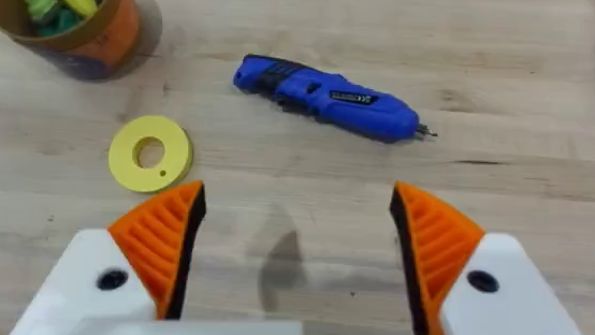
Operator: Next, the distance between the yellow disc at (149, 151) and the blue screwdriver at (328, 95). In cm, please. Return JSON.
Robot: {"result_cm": 21.1}
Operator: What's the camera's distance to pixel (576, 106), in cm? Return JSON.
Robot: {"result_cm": 45.0}
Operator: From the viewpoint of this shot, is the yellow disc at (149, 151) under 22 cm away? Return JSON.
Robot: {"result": false}
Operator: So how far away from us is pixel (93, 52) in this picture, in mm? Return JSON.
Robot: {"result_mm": 416}
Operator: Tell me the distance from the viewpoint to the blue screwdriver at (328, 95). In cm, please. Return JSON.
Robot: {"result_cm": 41.5}
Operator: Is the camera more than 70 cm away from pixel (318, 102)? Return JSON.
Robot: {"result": false}
